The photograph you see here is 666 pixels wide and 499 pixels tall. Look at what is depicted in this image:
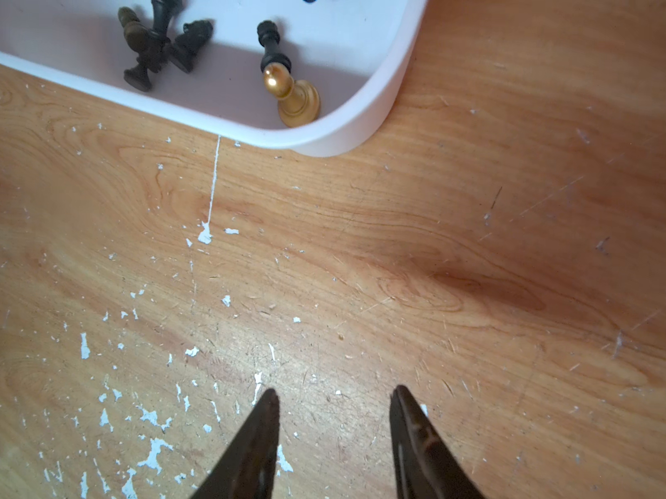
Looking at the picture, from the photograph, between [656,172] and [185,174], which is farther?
[185,174]

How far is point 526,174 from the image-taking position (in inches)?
5.49

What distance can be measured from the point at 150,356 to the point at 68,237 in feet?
0.37

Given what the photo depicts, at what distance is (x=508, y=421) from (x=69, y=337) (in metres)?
0.32

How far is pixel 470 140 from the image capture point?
14.5 centimetres

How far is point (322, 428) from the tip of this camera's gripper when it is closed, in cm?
9.5

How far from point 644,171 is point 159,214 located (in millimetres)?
278

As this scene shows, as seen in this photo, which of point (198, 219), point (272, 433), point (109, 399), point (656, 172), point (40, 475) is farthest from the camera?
point (40, 475)

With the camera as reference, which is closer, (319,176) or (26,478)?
(319,176)

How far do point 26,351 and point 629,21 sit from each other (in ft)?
1.49

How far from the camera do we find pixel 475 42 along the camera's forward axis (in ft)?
0.47

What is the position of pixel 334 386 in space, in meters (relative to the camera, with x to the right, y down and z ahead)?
(0.001, 0.077, 0.171)

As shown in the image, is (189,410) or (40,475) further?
(40,475)

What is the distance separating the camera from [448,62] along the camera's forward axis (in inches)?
5.76

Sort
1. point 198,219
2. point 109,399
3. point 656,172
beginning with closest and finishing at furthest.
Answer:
point 656,172 → point 198,219 → point 109,399

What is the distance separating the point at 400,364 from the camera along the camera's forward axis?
0.525 ft

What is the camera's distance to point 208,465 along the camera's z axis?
0.649ft

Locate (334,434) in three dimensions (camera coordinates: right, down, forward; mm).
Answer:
(1, 105, 172)

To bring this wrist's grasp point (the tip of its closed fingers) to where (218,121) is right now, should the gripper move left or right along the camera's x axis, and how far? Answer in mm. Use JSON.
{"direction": "left", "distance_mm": 46}

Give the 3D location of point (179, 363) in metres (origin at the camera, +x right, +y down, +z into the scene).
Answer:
(-0.108, 0.075, 0.201)

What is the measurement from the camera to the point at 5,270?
247mm

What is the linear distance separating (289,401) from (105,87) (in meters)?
0.18

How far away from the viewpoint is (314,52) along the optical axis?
0.16m

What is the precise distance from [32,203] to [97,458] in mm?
200

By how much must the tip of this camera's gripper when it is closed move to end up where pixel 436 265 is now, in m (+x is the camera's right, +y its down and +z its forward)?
(0.054, -0.040, 0.057)

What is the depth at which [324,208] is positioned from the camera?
16.8 centimetres

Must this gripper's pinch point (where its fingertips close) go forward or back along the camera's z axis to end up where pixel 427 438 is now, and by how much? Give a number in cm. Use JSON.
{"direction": "back", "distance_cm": 2.4}
